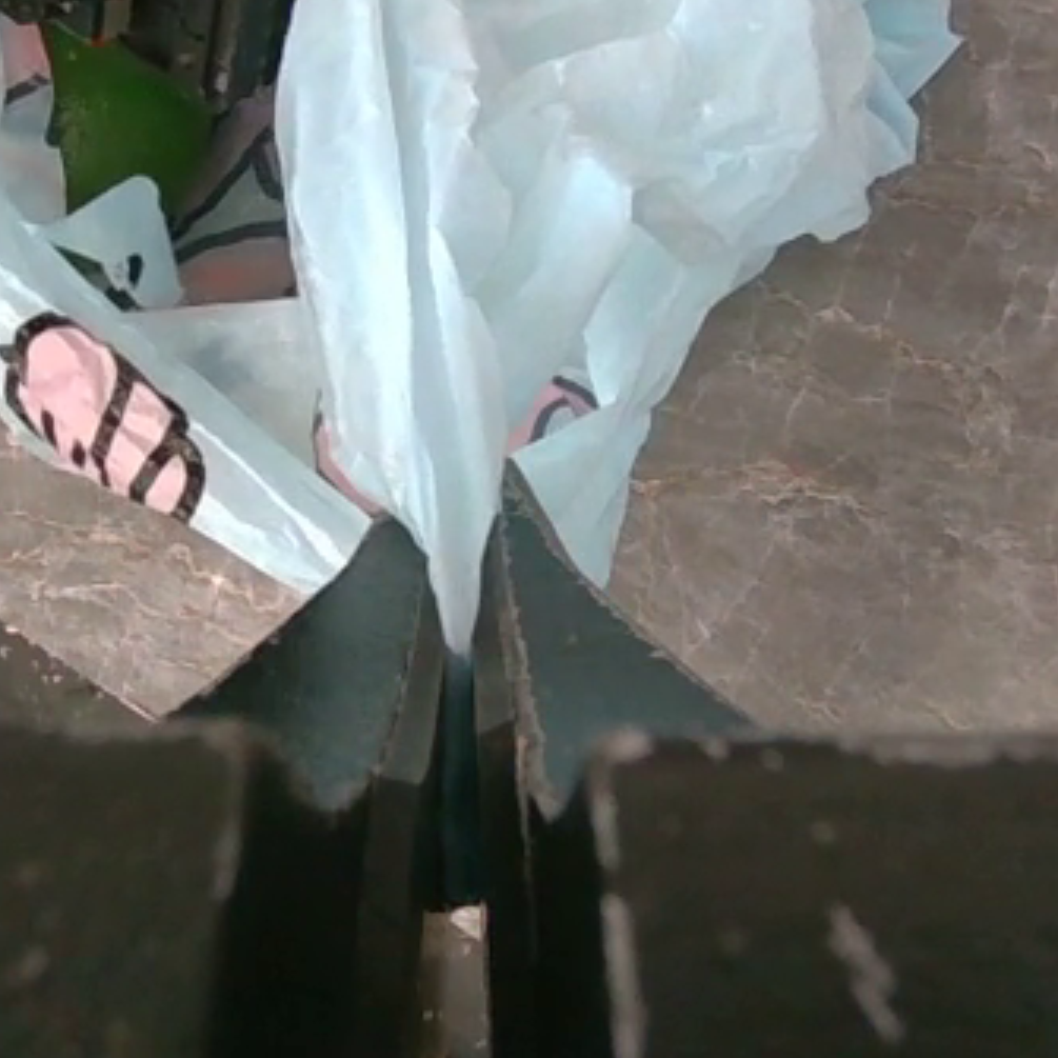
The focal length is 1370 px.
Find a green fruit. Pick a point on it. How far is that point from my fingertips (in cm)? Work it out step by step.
Where the fingertips would meet: pixel (466, 487), depth ≈ 14.9 cm
Green fruit: pixel (134, 127), depth ≈ 31.5 cm
Forward = object depth - fingertip depth = 31.5 - 14.9 = 16.6 cm
Right of the fingertips ≈ -7.8 cm
Down from the fingertips ≈ -6.4 cm
Distance = √(forward² + right² + down²) = √(16.6² + (-7.8)² + (-6.4)²) = 19.4 cm
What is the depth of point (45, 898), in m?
0.03
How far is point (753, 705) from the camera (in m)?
0.30
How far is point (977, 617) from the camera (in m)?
0.29
